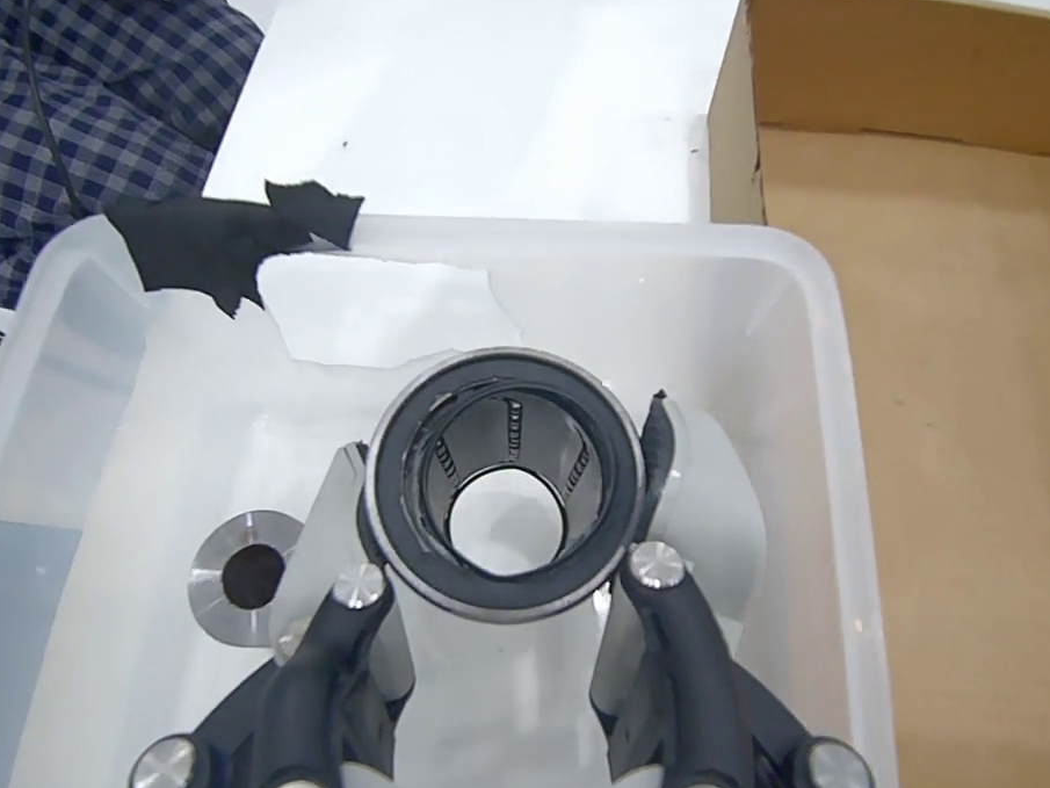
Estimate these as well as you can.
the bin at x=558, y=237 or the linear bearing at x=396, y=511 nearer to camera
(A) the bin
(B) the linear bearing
B
